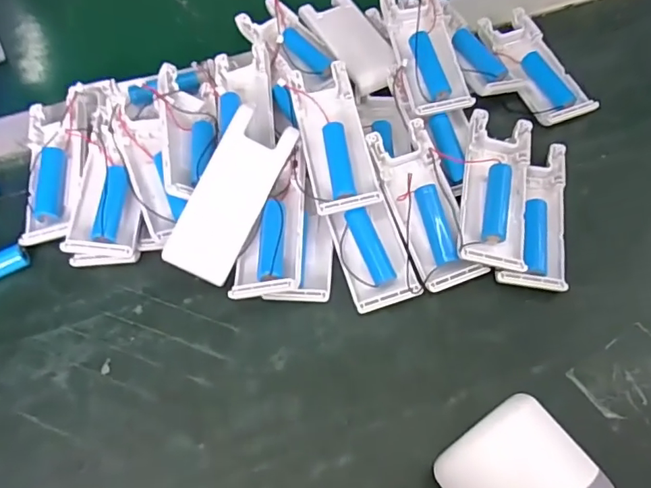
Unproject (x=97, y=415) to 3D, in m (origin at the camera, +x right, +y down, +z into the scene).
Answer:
(-0.124, 0.093, 0.284)

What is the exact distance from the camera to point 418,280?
30.5 centimetres

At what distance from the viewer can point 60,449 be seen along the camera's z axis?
27.5cm

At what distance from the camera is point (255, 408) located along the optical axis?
282mm

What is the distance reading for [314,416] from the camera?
279mm

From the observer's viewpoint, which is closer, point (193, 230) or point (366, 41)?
point (193, 230)

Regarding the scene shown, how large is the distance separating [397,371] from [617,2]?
354 mm

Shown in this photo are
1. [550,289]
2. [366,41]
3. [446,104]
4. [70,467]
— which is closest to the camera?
[70,467]

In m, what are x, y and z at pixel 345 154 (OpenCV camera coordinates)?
(0.012, -0.054, 0.313)

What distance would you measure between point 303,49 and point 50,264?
23.2cm

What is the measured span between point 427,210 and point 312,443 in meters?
0.149

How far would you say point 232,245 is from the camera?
302 mm

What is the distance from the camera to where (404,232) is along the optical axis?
0.318 metres

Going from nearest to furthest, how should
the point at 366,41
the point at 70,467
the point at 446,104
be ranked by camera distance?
1. the point at 70,467
2. the point at 446,104
3. the point at 366,41

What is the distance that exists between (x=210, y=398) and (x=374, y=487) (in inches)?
3.87

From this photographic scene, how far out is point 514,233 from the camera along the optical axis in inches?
12.24

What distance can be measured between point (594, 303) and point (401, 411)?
13.2cm

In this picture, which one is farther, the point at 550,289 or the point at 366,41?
the point at 366,41

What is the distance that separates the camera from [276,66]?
0.380 m

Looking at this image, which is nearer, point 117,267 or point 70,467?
point 70,467

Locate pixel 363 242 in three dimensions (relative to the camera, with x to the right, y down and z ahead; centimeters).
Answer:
(2.3, -0.1, 31.0)

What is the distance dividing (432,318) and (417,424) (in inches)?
2.34

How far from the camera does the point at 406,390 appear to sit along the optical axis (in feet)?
0.922
